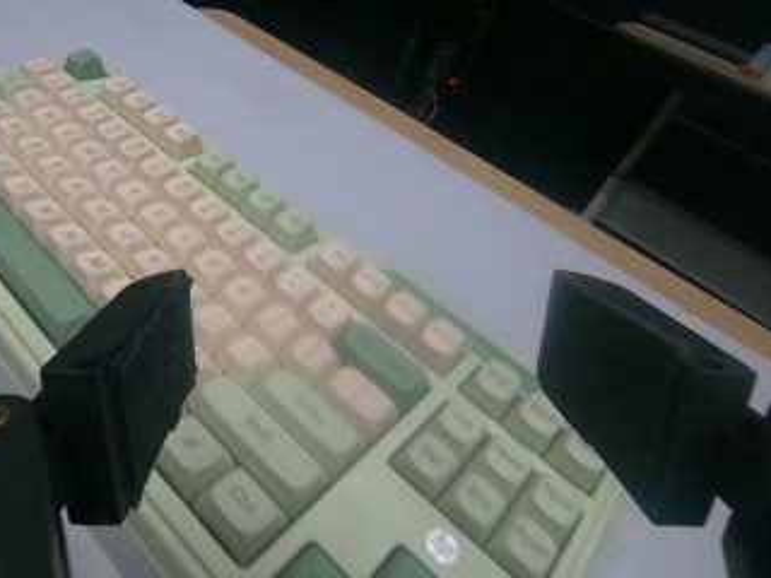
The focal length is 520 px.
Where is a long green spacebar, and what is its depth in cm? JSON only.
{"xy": [56, 304], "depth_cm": 17.8}
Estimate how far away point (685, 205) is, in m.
1.39
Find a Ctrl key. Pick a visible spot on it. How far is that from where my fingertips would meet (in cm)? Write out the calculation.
Where the fingertips would meet: pixel (363, 306), depth ~ 11.0 cm
Ctrl key: pixel (239, 514), depth ~ 14.2 cm
Ahead = object depth - fingertip depth = 14.2 - 11.0 = 3.2 cm
Right of the fingertips ~ -3.1 cm
Down from the fingertips ~ 5.8 cm
Distance = sqrt(ahead**2 + right**2 + down**2) = sqrt(3.2**2 + (-3.1)**2 + 5.8**2) = 7.3 cm
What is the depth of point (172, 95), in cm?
38.3
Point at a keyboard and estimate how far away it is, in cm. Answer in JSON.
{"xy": [374, 453], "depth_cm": 17.3}
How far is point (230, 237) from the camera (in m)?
0.22
